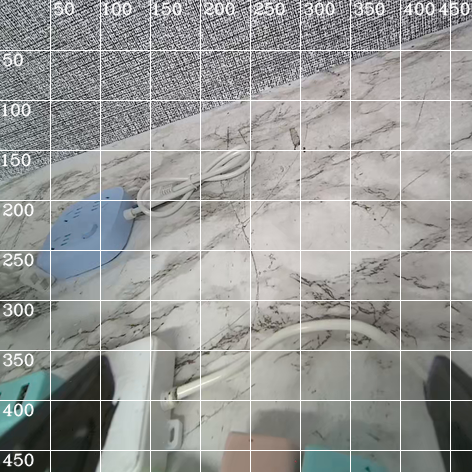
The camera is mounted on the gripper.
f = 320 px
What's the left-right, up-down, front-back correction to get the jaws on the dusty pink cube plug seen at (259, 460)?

left: 0.009 metres, then down: 0.103 metres, then forward: 0.029 metres

